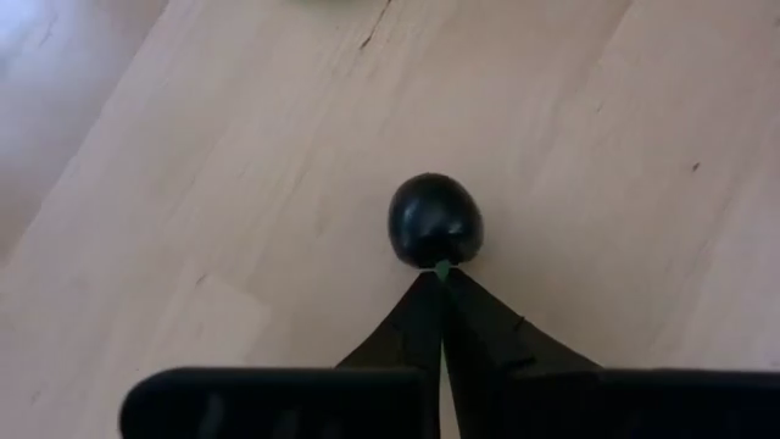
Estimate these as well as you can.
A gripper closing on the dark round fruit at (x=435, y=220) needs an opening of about 0.023 m.
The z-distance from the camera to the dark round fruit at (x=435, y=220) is 0.093 m.
